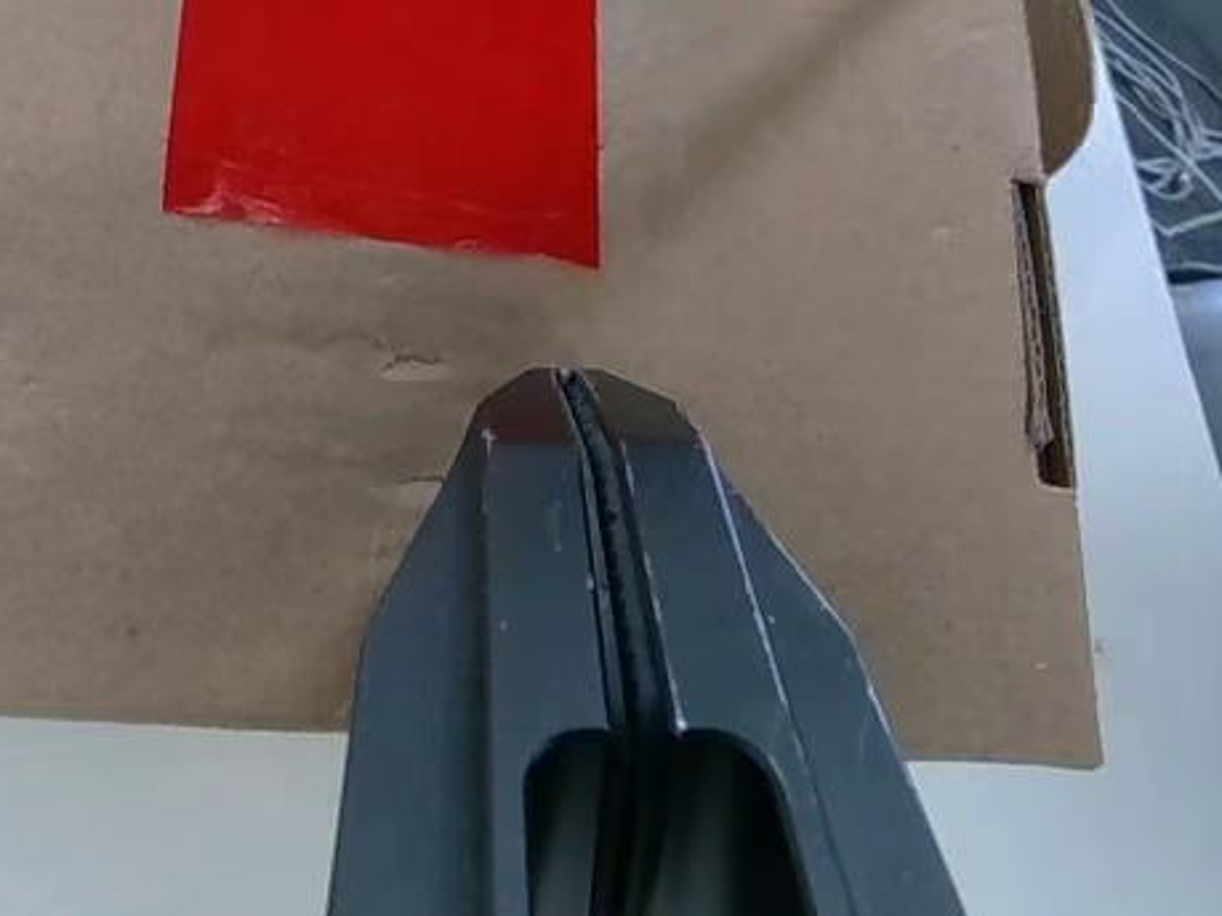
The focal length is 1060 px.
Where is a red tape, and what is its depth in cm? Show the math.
Location: (387, 65)
Edge pixels: (179, 44), (598, 90)
Size in pixels = √((598 - 179)² + (90 - 44)²) = 422 px
Physical size ≈ 4.6 cm
Depth = focal length · physical size / size in pixels = 1060 · 4.6 / 422 = 11.6 cm
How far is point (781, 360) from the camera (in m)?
0.110
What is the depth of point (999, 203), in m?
0.120
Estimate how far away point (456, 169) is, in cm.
11.4
